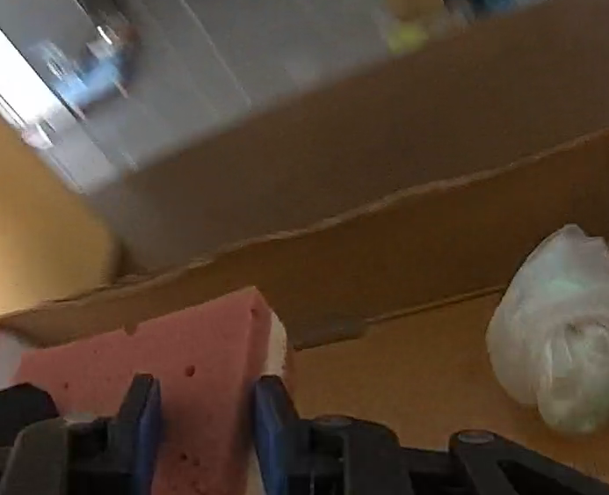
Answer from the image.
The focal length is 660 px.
farther object (pixel (379, 91) | pixel (122, 142)): Pixel (122, 142).
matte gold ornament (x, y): Not in frame.
farther one between pixel (438, 85) and pixel (267, 48): Pixel (267, 48).
